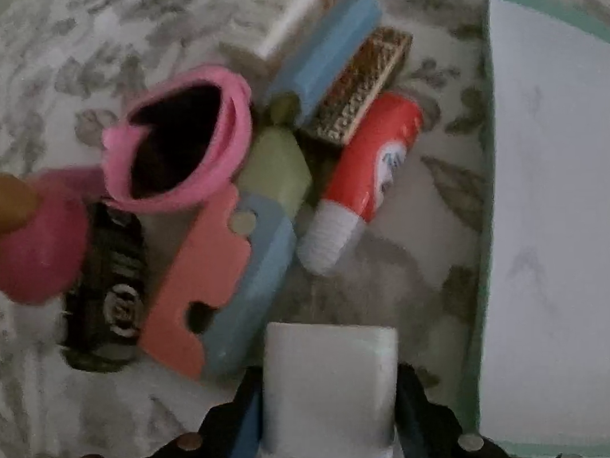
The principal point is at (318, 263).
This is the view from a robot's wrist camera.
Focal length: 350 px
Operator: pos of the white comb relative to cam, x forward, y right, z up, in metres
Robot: (0.111, -0.013, 0.102)
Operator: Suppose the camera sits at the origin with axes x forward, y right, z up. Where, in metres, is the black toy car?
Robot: (0.109, -0.078, -0.004)
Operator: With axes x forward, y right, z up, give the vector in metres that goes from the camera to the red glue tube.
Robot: (0.116, 0.014, 0.038)
